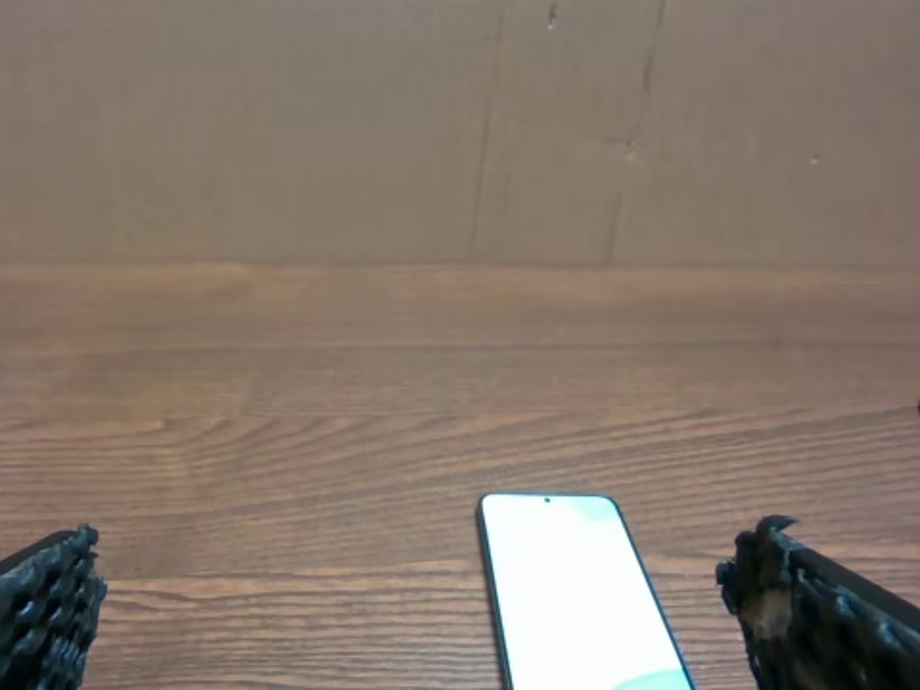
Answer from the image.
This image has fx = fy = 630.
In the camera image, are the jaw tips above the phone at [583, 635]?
Yes.

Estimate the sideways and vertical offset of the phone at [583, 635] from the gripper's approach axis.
Right by 3.2 in, down by 6.3 in.

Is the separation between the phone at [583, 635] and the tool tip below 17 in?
Yes.

